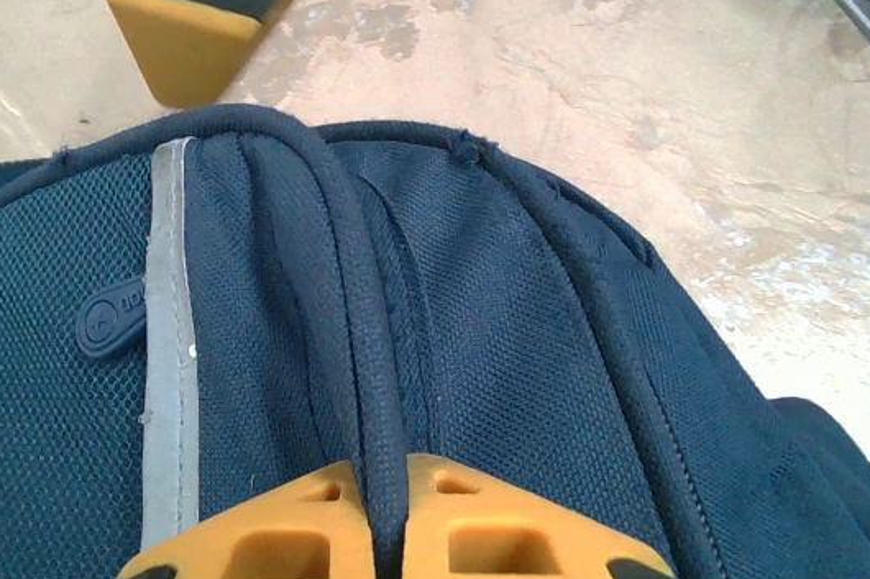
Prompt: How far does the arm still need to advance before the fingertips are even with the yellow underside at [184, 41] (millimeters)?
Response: 88 mm

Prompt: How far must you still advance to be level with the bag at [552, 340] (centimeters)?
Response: 2 cm

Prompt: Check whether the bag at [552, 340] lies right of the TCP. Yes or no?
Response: Yes

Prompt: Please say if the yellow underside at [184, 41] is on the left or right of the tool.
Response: Left

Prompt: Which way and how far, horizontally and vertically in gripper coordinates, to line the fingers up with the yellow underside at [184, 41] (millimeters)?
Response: Left 48 mm / up 51 mm

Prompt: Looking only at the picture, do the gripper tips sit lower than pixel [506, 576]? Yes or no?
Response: No

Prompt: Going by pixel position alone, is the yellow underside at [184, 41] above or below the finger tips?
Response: Above

